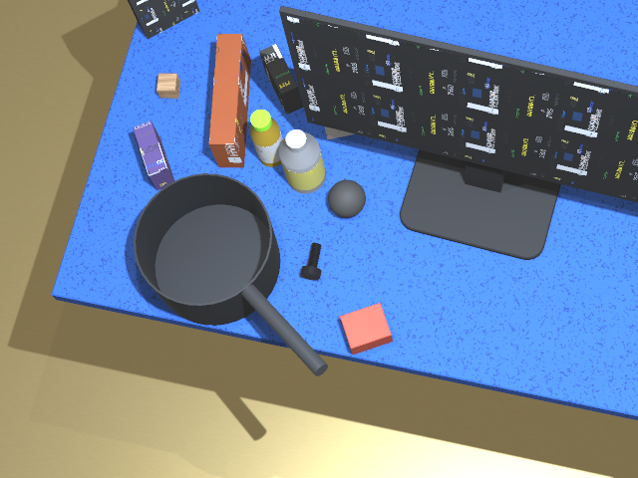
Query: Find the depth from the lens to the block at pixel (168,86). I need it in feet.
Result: 6.4
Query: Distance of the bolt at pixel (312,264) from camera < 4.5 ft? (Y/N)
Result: N
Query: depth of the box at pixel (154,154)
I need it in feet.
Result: 6.2
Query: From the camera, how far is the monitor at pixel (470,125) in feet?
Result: 5.4
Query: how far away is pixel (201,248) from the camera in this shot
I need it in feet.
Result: 6.2
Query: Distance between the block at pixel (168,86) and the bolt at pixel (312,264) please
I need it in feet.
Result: 1.2
